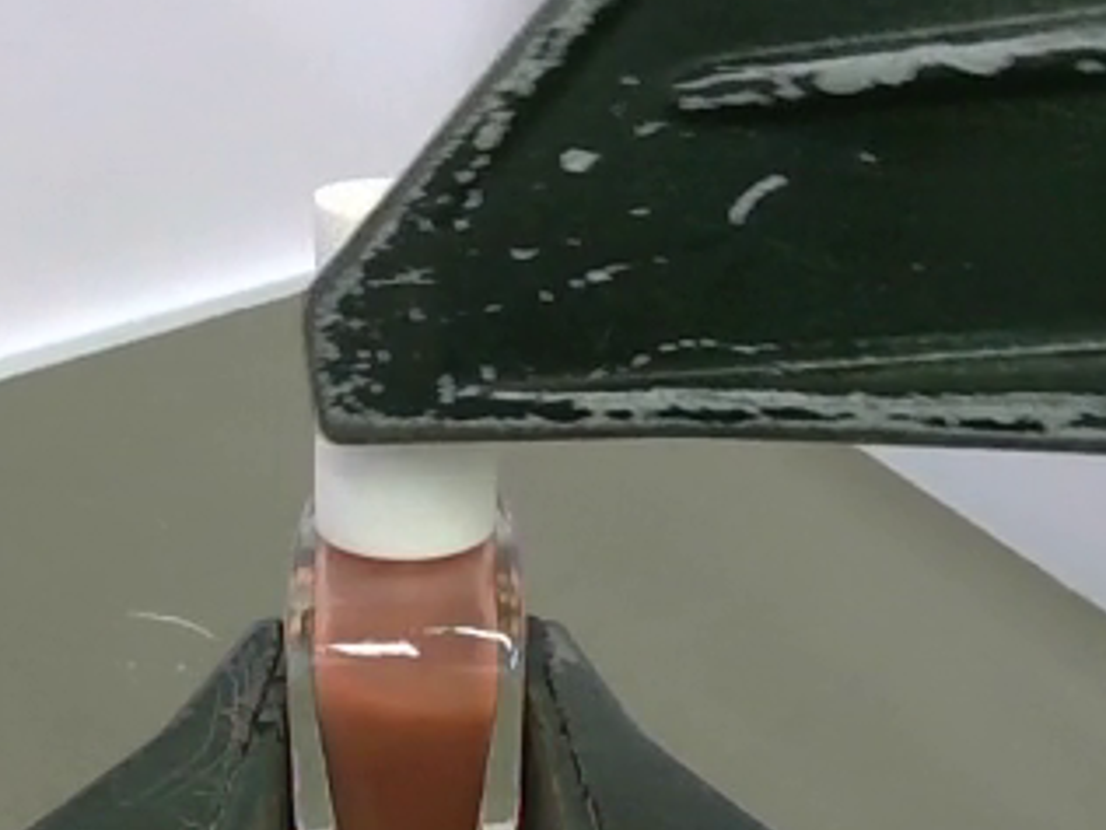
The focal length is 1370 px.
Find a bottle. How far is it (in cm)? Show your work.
Pixel: (404, 625)
Edge pixels: (288, 686), (523, 686)
Apparent span = 523 - 288 = 235 px
Physical span ~ 2.1 cm
Depth = focal length * physical span / apparent span = 1370 * 2.1 / 235 = 12.2 cm
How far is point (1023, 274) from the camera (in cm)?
8.9
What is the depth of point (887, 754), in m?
0.633
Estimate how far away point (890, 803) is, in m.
0.610
